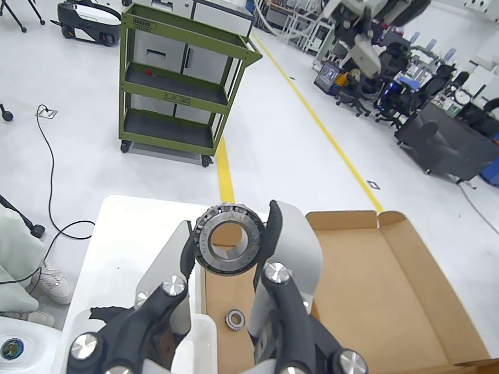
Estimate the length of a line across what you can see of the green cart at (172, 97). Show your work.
Actual size ≈ 74.4 cm
Edge pixels: (158, 146), (196, 21)
Size in pixels = √((196 - 158)² + (146 - 21)²) = 131 px
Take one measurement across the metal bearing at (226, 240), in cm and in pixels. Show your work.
Actual size ≈ 3.6 cm
Edge pixels: (219, 274), (234, 204)
Size in pixels = √((234 - 219)² + (274 - 204)²) = 72 px
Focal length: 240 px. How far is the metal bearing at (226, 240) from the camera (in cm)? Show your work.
Depth = focal length × actual size / size in pixels = 240 × 3.6 / 72 = 12.0 cm
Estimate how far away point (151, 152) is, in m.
1.654
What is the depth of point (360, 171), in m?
2.355
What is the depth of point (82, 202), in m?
1.243
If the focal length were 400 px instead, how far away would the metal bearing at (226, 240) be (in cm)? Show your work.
Depth = focal length × actual size / size in pixels = 400 × 3.6 / 72 = 20.0 cm
